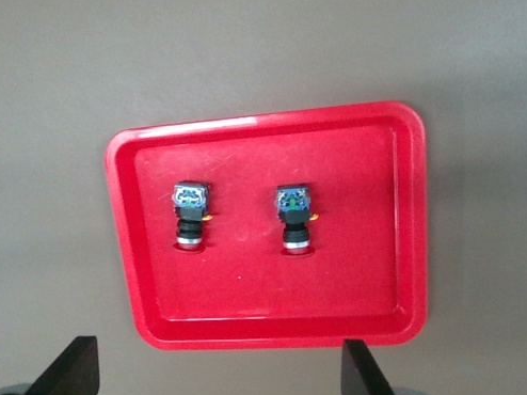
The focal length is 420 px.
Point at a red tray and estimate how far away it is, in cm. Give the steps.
Position in the image: (239, 294)
Endpoints: (117, 231), (424, 222)
Span in the image = √((424 − 117)² + (231 − 222)²) = 307 px
Actual span ≈ 33.3 cm
Distance = focal length × actual span / span in the image = 420 × 33.3 / 307 = 45.6 cm
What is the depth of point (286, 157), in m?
0.451
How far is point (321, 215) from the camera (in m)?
0.462
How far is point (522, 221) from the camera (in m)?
0.438
